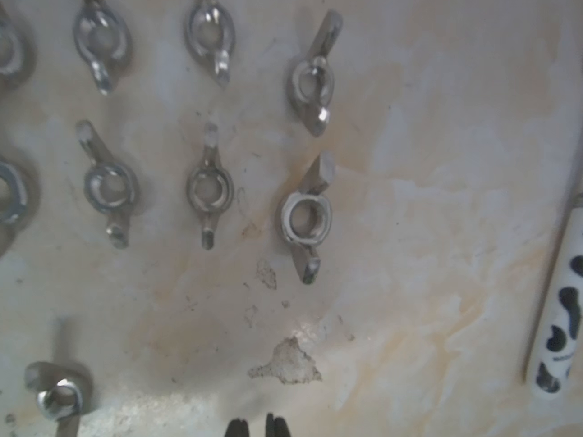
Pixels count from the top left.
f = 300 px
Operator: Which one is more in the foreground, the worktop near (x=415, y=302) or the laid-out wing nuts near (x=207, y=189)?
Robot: laid-out wing nuts
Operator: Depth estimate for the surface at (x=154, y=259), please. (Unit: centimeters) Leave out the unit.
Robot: 9.9
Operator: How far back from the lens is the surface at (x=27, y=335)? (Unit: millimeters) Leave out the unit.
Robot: 88
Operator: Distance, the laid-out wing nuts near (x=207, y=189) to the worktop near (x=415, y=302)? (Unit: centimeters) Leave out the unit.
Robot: 9.4
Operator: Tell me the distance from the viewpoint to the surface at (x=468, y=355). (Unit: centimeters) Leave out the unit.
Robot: 13.9
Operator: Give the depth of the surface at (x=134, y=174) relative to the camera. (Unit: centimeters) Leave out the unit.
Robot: 9.5
